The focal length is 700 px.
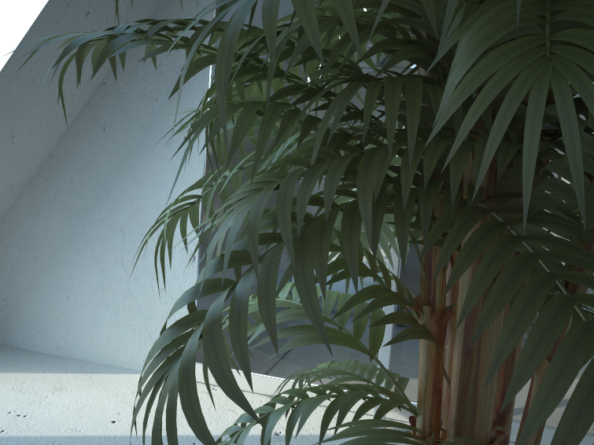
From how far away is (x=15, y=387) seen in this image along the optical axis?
202cm

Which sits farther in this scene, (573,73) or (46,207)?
(46,207)

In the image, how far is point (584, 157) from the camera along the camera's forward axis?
55 centimetres

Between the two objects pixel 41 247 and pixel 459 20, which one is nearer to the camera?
pixel 459 20

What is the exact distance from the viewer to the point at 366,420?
0.68m

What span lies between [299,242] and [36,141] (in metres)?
1.76

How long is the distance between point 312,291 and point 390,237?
1.70ft

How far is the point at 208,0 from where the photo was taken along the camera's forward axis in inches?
78.7

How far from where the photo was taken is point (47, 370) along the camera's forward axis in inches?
85.0

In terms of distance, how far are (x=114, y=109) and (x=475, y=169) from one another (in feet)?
5.81

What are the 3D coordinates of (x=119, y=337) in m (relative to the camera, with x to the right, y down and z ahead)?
(-0.56, 0.36, 2.22)

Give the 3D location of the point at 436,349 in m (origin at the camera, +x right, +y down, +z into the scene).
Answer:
(0.14, 0.13, 0.72)

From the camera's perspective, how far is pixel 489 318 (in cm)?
48

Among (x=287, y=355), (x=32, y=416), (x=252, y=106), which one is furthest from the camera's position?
(x=287, y=355)

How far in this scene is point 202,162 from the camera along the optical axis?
206 cm

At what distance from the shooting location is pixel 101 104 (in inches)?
84.2

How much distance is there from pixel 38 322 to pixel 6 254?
25 cm

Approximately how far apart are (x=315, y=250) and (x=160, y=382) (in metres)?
0.15

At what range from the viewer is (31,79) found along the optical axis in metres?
1.84

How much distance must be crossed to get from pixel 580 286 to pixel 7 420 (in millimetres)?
1606

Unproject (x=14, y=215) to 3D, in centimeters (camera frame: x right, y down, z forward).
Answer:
(-92, -2, 228)

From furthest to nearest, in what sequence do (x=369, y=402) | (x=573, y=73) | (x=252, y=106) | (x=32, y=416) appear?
(x=32, y=416) > (x=369, y=402) > (x=252, y=106) > (x=573, y=73)

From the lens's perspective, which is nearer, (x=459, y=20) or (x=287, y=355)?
(x=459, y=20)
